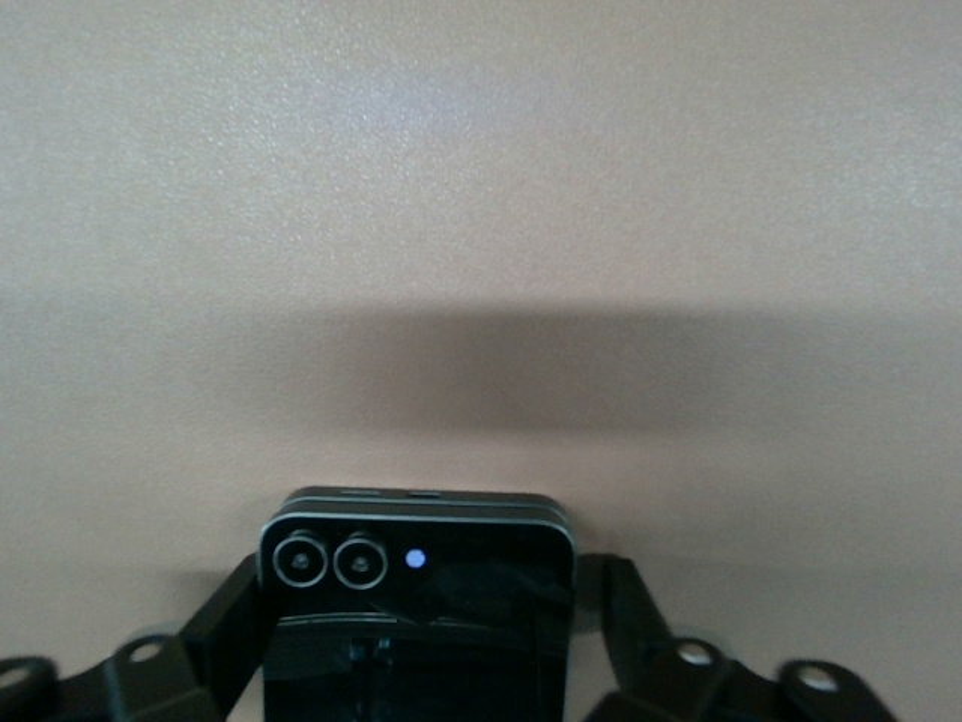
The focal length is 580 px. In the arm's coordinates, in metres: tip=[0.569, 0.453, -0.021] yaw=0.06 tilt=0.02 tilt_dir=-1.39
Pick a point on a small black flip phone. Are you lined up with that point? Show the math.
Small black flip phone: at (451, 640)
Going straight down, the gripper lands at: (446, 575)
Error right in the picture ~ 0.002 m
Error up in the picture ~ 0.000 m
Picture right, in the arm's axes = (cos(yaw), sin(yaw)) = (cos(0.06), sin(0.06)) = (0.998, 0.060)
Picture up, in the arm's axes = (-sin(yaw), cos(yaw)) = (-0.060, 0.998)
Move = error right * picture right + error up * picture up = 0.002 * (0.998, 0.060) + 0.000 * (-0.060, 0.998) = (0.002, 0.000) m
Target = tip + move = (0.569, 0.453) + (0.002, 0.000) = (0.571, 0.453) m
Distance to move = sqrt(0.002**2 + 0.000**2) = 0.002 m
Lined up (within 0.02 m)? 0.002 < 0.02, so yes
